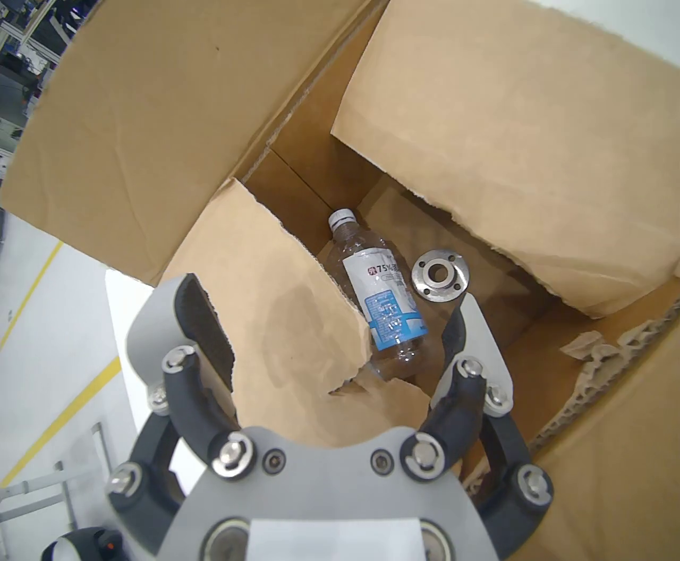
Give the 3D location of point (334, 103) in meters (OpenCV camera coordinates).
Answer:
(0.003, -0.149, 0.207)

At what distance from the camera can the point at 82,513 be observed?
4.679 feet

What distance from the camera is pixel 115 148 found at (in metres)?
0.167

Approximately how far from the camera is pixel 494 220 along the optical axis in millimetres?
146

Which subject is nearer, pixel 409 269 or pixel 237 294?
pixel 237 294

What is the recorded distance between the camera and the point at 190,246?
0.666 ft

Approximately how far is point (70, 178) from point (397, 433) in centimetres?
25.2

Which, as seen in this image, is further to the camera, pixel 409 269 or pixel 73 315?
pixel 73 315

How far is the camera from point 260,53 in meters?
0.170

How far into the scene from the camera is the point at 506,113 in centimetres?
13.7

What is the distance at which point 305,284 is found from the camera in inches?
5.91

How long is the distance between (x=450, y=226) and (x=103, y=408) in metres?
2.081

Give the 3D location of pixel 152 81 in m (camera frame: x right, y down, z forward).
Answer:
(-0.120, -0.135, 0.158)

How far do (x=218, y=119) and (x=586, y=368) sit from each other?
0.261 m

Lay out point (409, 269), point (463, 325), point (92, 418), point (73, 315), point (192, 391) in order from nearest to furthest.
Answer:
point (192, 391)
point (463, 325)
point (409, 269)
point (92, 418)
point (73, 315)

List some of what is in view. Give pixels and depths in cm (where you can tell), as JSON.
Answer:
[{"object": "clear plastic bottle", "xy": [382, 298]}, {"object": "round metal flange", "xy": [441, 274], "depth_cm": 27.4}]

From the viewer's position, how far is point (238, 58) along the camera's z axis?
169 millimetres

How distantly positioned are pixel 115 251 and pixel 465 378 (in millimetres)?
253
